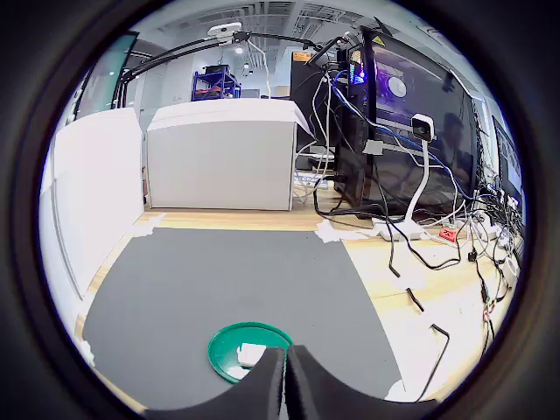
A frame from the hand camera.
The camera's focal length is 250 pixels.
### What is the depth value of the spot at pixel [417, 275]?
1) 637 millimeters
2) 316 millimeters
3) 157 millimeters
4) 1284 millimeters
2

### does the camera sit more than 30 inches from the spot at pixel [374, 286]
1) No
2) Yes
1

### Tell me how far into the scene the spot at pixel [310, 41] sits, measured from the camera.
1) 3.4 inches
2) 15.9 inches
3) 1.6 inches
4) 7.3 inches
2

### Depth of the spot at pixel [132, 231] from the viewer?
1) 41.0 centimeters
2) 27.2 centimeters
1

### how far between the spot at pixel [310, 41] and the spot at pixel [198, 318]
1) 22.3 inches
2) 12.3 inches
1

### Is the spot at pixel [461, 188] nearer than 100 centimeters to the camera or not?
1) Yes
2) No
1

